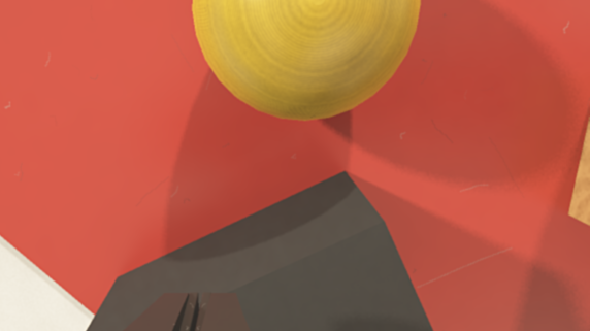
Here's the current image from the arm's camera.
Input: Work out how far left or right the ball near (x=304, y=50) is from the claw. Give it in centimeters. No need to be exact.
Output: 2 cm to the right.
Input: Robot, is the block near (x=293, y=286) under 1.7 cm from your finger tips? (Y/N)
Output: N.
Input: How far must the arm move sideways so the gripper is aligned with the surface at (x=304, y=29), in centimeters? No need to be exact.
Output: 2 cm to the right.
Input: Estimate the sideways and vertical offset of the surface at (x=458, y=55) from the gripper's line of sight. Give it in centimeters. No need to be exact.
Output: 7 cm to the right, then 5 cm up.
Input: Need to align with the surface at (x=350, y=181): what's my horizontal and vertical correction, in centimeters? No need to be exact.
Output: 4 cm to the right, then 1 cm up.
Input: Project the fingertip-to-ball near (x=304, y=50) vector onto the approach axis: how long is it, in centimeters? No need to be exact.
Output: About 2 cm.
